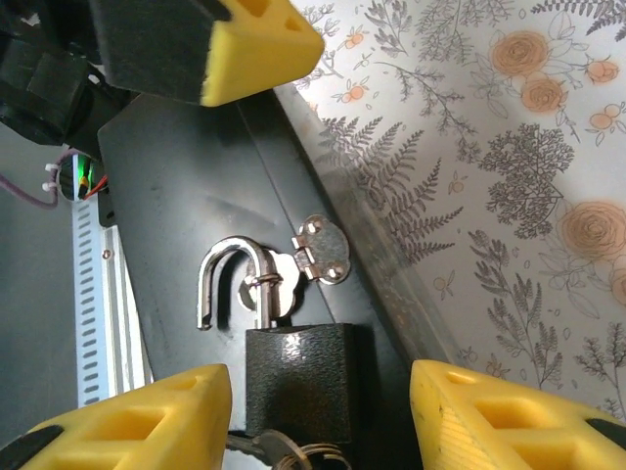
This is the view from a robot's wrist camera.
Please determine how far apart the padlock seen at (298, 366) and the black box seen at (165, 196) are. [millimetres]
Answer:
about 91 millimetres
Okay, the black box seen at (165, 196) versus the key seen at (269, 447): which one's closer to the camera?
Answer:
the key
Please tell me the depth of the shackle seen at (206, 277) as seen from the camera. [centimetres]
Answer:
about 12.6 centimetres
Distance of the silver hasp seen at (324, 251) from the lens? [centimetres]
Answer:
about 11.3 centimetres
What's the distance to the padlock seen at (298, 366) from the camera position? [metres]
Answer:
about 0.101 metres
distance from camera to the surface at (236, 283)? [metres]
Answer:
about 0.127 metres
